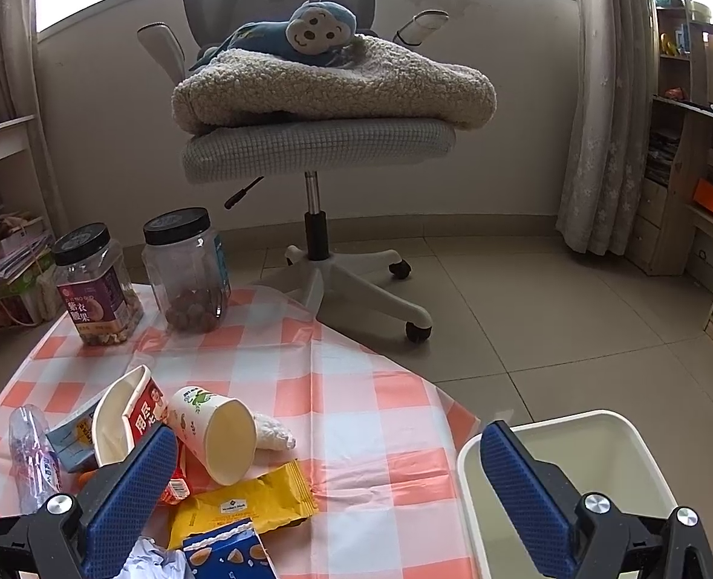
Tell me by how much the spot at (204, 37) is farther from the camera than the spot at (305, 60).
About 0.16 m.
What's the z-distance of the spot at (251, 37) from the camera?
About 0.55 m.
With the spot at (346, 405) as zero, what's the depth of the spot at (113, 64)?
About 0.56 m.
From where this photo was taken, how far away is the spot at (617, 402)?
About 0.67 m.
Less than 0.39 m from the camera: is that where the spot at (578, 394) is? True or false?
False.
